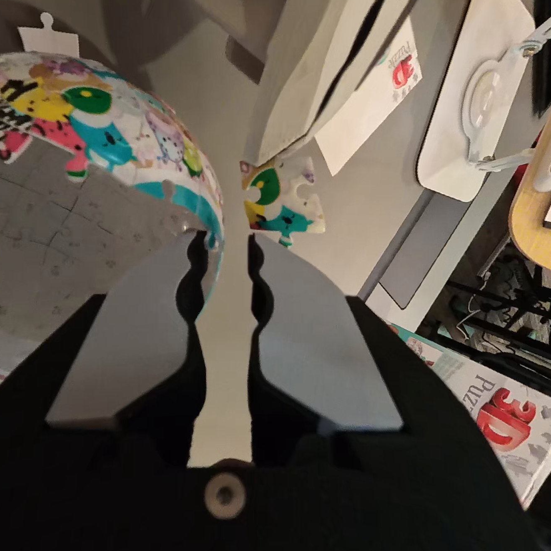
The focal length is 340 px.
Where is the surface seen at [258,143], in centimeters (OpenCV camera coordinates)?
(-0.7, -4.5, 11.2)

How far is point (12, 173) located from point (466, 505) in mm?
115

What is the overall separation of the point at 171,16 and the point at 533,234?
1.091ft

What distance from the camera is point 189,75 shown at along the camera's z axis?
210mm

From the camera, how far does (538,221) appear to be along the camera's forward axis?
320 millimetres

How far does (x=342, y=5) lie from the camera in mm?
89

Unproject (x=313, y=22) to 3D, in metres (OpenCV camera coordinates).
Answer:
(0.009, -0.069, 0.091)

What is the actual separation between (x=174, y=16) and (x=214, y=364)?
10.50 inches

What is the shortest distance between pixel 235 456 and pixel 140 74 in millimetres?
368

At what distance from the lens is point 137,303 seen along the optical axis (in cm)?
8.5

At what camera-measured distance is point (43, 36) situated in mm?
153

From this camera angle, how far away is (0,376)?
103 mm

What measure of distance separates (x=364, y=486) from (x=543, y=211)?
347 millimetres

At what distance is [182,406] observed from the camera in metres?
0.069

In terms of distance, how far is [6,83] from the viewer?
0.261 ft

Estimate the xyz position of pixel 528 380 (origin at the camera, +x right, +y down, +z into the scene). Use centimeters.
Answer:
(91.9, 38.5, 142.7)

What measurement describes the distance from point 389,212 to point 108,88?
0.358 meters

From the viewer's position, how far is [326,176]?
0.322 meters
